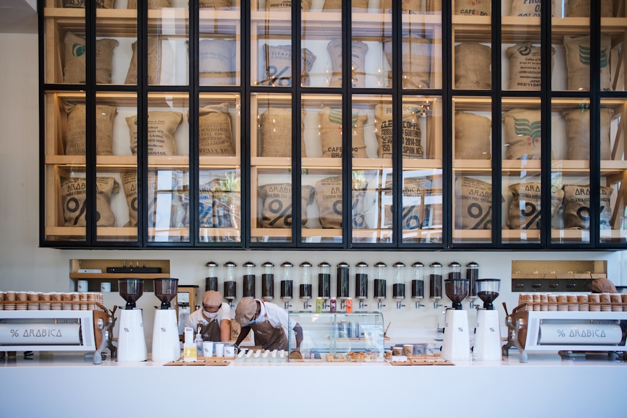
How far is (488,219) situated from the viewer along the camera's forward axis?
4.32m

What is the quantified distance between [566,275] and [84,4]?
14.4 ft

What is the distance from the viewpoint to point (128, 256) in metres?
4.66

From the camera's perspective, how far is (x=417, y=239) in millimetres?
4293

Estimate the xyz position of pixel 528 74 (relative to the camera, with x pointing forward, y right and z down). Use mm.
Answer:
(4406, 1677, -1048)

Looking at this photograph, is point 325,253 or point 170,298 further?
point 325,253

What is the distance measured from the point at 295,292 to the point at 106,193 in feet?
5.42

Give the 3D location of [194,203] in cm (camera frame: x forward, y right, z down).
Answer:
(423, -89, -4)

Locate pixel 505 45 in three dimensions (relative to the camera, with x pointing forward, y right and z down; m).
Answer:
(4.46, 1.51, -1.29)

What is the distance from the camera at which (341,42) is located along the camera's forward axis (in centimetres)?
434

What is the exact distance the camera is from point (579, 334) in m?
2.97

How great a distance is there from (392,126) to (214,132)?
1352 mm

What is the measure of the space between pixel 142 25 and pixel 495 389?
3.50 metres

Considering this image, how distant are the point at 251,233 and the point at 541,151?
2.32 meters

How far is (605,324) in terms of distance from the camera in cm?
301

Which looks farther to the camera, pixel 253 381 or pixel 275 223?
pixel 275 223

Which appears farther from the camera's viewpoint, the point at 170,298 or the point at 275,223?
the point at 275,223

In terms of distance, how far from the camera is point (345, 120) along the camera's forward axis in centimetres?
430

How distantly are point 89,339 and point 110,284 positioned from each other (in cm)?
182

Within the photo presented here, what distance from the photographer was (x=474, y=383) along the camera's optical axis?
2828 mm

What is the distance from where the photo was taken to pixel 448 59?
4340 mm
